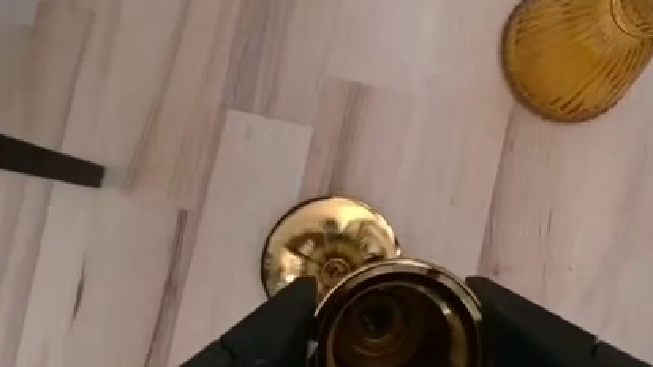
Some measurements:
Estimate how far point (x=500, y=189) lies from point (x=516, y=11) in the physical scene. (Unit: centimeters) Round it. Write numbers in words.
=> nine centimetres
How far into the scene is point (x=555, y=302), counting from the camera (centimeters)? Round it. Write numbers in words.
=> twenty-five centimetres
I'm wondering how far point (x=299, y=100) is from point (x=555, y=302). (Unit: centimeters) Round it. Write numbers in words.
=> sixteen centimetres
